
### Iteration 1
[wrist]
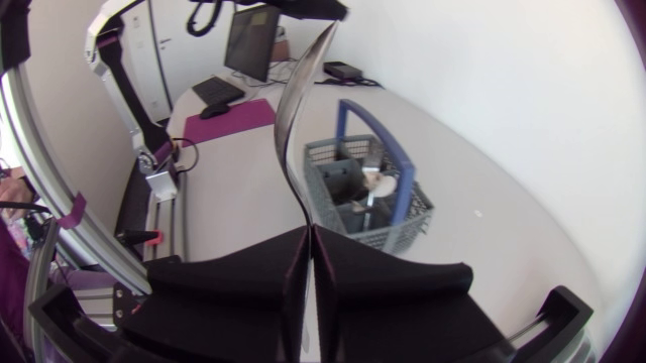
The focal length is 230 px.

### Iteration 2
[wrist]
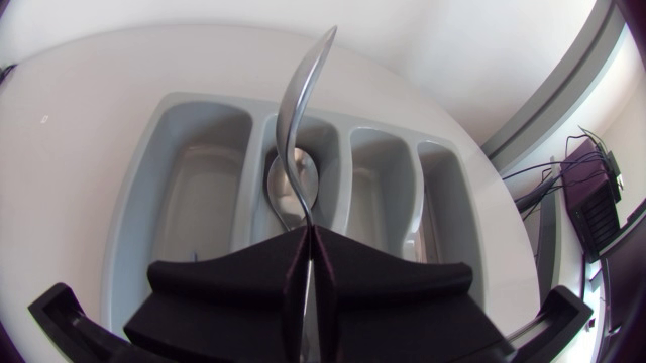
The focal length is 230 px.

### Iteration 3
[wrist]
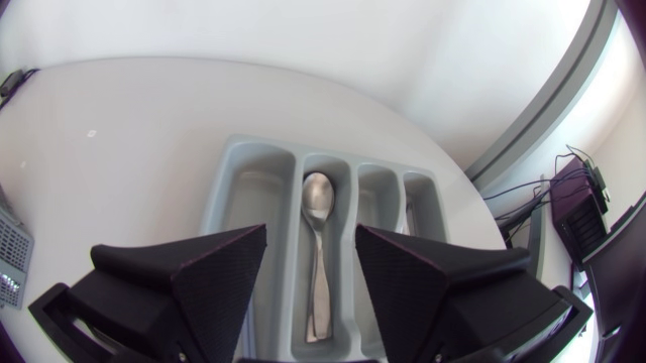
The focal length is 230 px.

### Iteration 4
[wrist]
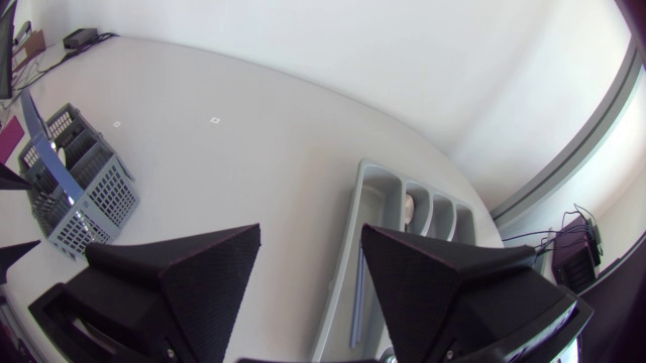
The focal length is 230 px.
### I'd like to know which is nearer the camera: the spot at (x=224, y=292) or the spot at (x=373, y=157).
The spot at (x=224, y=292)

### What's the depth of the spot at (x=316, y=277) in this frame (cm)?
30.5 centimeters

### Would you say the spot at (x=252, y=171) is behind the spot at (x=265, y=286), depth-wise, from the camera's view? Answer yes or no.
Yes

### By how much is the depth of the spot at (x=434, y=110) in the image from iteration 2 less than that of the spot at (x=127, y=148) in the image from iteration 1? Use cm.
123.2 centimeters

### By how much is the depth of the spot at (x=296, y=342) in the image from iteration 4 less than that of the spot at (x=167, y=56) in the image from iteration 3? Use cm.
18.7 centimeters

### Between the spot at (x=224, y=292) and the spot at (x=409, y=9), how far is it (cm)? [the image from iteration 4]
59.9 centimeters

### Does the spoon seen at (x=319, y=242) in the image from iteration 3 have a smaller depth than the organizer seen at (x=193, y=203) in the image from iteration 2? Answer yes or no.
No

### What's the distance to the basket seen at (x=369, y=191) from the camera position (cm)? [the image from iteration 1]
33.2 centimeters

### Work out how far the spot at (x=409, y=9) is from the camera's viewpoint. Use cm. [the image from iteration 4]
40.8 centimeters

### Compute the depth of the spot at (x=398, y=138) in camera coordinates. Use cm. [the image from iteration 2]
18.9 centimeters

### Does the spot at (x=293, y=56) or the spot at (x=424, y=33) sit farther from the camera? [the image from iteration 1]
The spot at (x=293, y=56)

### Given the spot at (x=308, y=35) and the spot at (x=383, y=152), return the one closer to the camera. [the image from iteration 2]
The spot at (x=383, y=152)

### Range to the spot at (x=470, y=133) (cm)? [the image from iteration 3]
61.6 centimeters

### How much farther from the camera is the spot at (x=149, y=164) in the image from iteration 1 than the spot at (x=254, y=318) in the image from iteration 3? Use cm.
18.5 centimeters

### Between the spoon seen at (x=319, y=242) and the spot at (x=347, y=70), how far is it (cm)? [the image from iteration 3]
39.6 centimeters

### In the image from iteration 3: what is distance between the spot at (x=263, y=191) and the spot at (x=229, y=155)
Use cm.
6.8 centimeters

